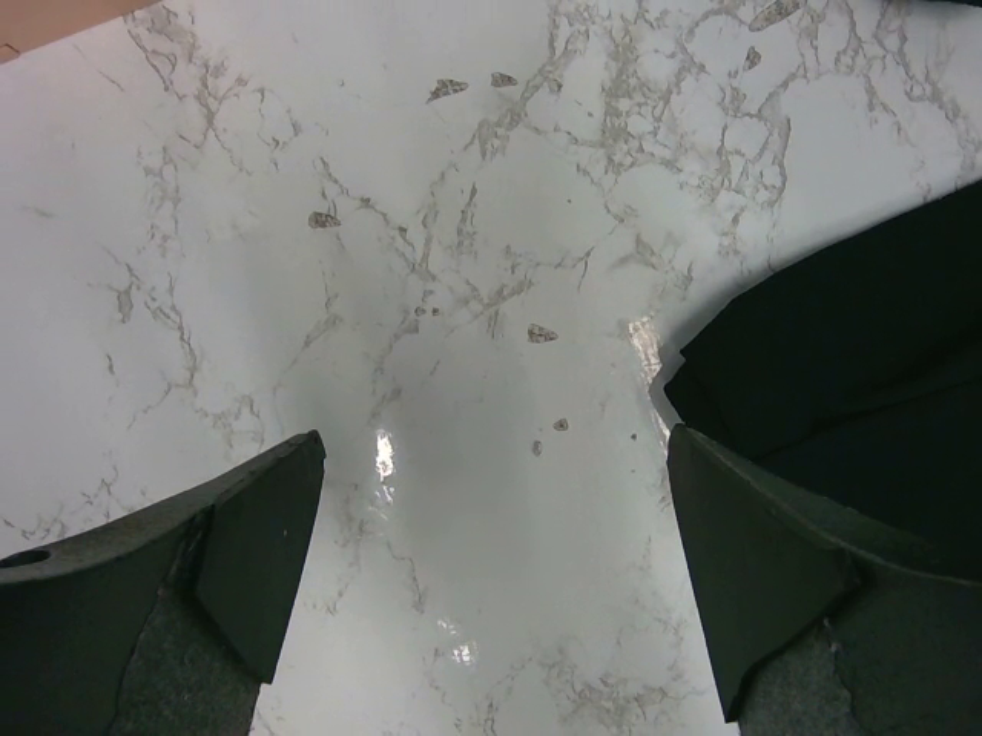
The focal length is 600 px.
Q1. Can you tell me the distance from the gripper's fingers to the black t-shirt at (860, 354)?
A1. 15.3 cm

